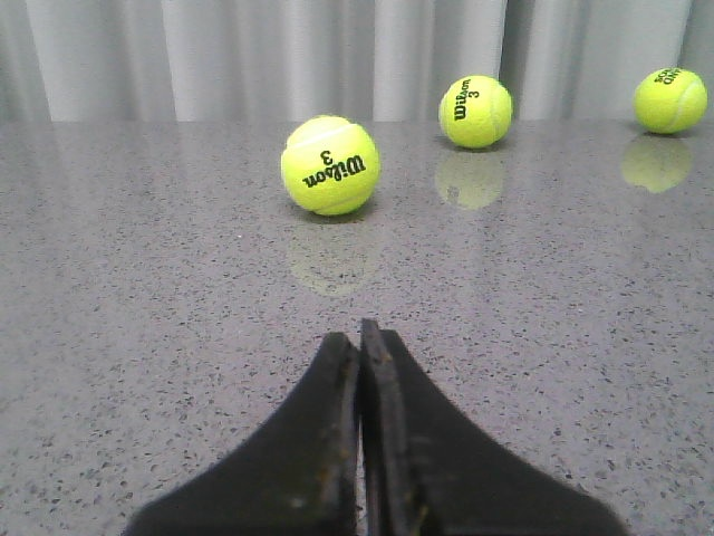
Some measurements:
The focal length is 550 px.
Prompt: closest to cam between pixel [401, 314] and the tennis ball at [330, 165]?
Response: pixel [401, 314]

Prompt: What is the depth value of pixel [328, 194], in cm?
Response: 35.7 cm

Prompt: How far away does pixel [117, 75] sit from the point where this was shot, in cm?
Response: 61.5 cm

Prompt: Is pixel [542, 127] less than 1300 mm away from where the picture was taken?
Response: yep

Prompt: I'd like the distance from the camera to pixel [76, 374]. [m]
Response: 0.233 m

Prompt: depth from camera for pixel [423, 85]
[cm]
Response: 63.5 cm

